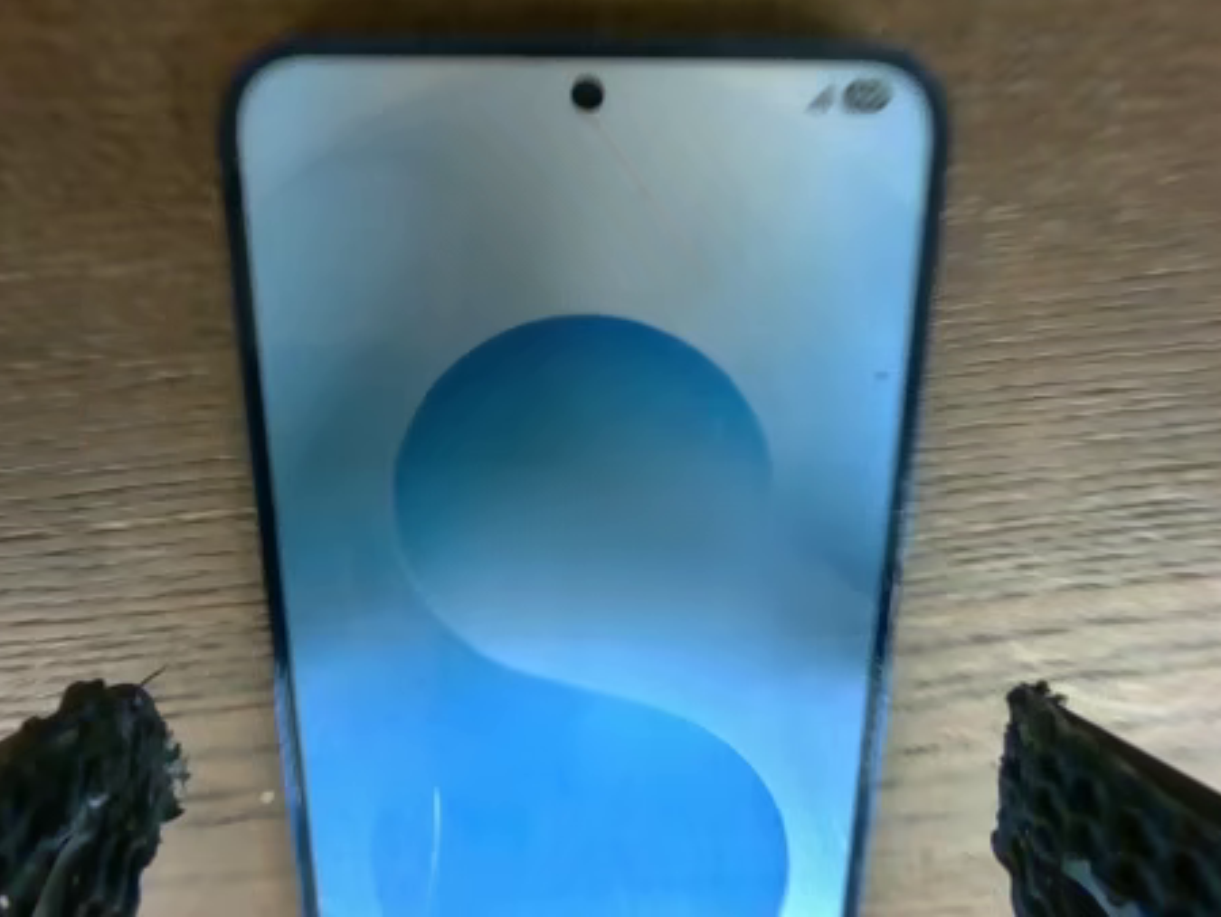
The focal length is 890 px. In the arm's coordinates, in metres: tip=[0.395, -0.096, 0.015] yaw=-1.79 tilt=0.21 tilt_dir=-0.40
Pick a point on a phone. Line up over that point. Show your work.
Phone: pixel (584, 240)
Going straight down, the gripper lands at: (588, 661)
Error right in the picture ≈ -0.001 m
Error up in the picture ≈ 0.052 m
Picture right, in the arm's axes = (cos(yaw), sin(yaw)) = (cos(-1.79), sin(-1.79)) = (-0.217, -0.976)
Picture up, in the arm's axes = (-sin(yaw), cos(yaw)) = (0.976, -0.217)
Move = error right * picture right + error up * picture up = -0.001 * (-0.217, -0.976) + 0.052 * (0.976, -0.217) = (0.051, -0.010) m
New position = tip + move = (0.395, -0.096) + (0.051, -0.010) = (0.446, -0.106) m
Length of the move = sqrt(0.051^2 + (-0.010)^2) = 0.052 m
Lined up before moving (within 0.02 m)? 0.052 >= 0.02, so no
